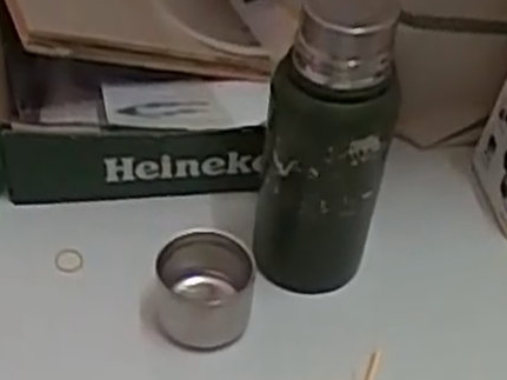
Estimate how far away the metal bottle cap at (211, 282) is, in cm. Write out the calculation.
Endpoints: (205, 228), (205, 350)
Physical size ≈ 7.7 cm
Apparent size = 350 - 228 = 122 px
Focal length ≈ 920 px
Distance from the camera = focal length · physical size / apparent size = 920 · 7.7 / 122 = 58.1 cm
